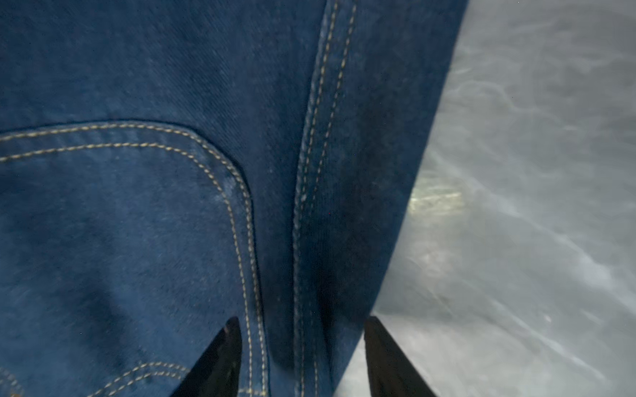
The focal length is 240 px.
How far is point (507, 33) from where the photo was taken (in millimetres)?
78

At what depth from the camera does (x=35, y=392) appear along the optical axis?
0.338ft

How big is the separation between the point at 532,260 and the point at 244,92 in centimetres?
12.0

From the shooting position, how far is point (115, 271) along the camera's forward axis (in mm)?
101

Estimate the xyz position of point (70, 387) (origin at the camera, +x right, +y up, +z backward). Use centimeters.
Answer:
(-11.3, -8.0, -10.6)

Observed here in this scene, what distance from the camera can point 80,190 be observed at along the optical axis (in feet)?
0.29

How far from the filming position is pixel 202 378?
0.212 ft

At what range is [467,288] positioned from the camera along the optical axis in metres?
0.10

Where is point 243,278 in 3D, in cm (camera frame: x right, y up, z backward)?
(-3.3, -3.3, -10.6)

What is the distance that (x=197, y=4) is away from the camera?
7.4 centimetres

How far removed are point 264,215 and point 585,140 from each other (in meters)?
0.11

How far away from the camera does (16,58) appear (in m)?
0.07

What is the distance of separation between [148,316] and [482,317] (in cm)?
14.5

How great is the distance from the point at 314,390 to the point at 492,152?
0.394ft

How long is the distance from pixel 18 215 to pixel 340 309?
5.21 inches

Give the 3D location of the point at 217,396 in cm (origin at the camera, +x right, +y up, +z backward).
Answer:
(-3.0, -5.4, -7.1)

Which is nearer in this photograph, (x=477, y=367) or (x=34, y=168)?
(x=34, y=168)

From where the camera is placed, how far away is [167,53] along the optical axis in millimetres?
78

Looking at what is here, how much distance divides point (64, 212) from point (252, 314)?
0.09 metres

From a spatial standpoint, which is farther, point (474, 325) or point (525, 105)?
point (474, 325)

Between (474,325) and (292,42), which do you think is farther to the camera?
(474,325)
